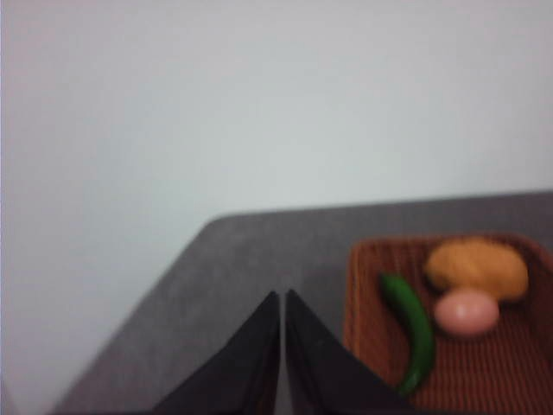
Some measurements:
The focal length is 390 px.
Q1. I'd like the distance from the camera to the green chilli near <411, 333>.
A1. Maybe 35.5 centimeters.

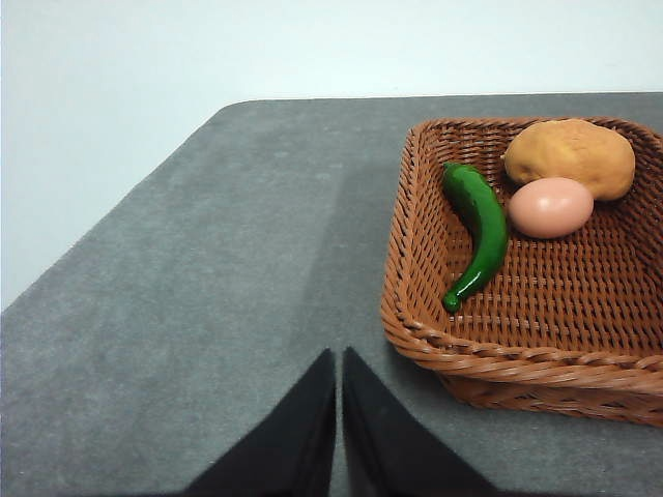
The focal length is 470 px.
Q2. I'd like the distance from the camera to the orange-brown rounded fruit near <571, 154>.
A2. Maybe 35.1 centimeters.

